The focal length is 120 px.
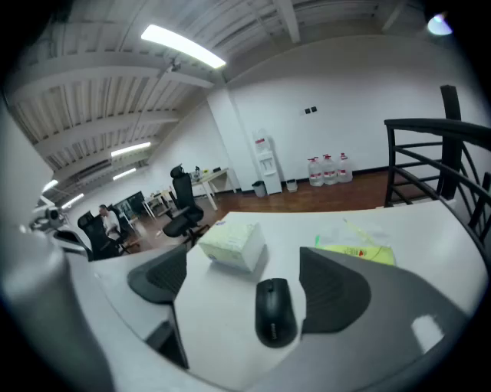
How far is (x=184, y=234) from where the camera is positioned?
5.110 feet

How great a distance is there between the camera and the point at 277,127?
205.0cm

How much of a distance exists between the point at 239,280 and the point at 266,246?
0.106 metres

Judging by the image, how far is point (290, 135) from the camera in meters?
2.005

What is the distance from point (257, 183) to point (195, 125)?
2.415m

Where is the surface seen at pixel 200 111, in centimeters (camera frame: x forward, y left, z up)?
(264.9, 117.0, 215.4)

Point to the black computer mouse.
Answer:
[275,310]

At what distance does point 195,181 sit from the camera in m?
2.692

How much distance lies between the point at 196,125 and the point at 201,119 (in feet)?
0.789

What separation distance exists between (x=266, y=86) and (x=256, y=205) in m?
2.369

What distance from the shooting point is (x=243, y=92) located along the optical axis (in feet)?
6.529

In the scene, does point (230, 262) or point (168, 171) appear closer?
point (230, 262)

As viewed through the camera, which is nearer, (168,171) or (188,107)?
(188,107)

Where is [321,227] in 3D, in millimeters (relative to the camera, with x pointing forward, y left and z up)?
(259, -202, -93)

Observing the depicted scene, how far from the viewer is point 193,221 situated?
55.75 inches

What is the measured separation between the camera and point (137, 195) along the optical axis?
4.801 meters

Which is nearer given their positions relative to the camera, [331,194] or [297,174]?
[331,194]

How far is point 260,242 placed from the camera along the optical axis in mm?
262

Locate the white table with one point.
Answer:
(222, 305)
